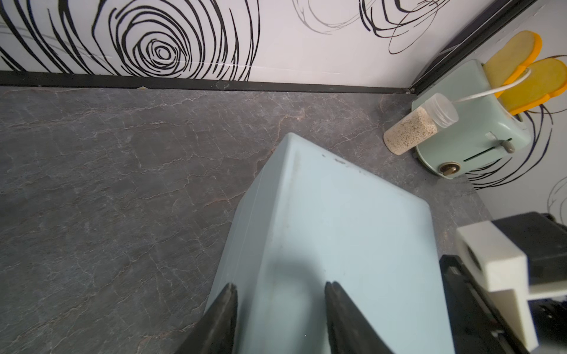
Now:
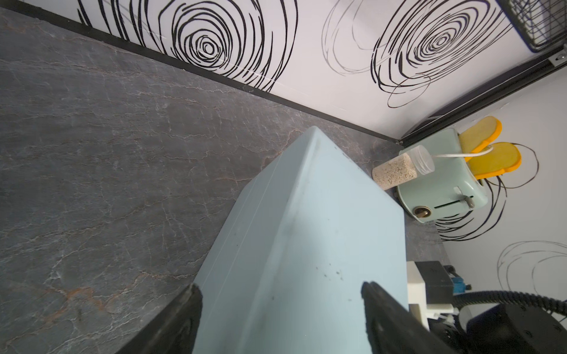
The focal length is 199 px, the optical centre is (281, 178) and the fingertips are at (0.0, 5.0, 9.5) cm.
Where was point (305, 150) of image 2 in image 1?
[280, 175]
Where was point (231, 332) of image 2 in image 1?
out of view
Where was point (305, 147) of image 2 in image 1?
[281, 169]
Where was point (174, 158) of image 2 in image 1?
[152, 197]
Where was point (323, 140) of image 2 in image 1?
[304, 152]
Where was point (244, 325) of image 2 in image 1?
out of view
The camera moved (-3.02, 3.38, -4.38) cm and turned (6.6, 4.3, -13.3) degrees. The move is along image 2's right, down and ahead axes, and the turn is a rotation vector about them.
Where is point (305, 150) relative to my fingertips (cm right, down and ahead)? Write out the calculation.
Match in image 1: (280, 175)
Lens distortion: small
Corrected for the turn = (280, 175) rotated by (-6.6, -4.3, 13.3) degrees = (263, 196)
Shift in y = 196 - 150 = 46 px
Pixels from centre = 196 - 178 = 18 px
Depth = (focal length × move down - pixels from centre × move ahead) / shift = (199 × 3.38 - 18 × (-4.38)) / 46 = (672.62 - (-78.84)) / 46 = 751.46 / 46 = 16.3 cm
Right of the camera ≈ 1.9 cm
Down from the camera ≈ -2.1 cm
From the fingertips = (right, down, depth) - fingertips = (1.9, -2.1, 16.3) - (0.0, 5.0, 9.5) = (1.9, -7.1, 6.8) cm
Would the fingertips close on that exact spot? no
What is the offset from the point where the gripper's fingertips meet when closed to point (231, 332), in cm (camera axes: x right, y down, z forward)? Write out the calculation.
Match in image 1: out of view, so can't triangulate
Depth ≈ 9.8 cm
Right of the camera ≈ -2.5 cm
Down from the camera ≈ 7.1 cm
From the fingertips = (right, down, depth) - fingertips = (-2.5, 7.1, 9.8) - (0.0, 5.0, 9.5) = (-2.5, 2.1, 0.3) cm
Would the fingertips close on that exact spot? no
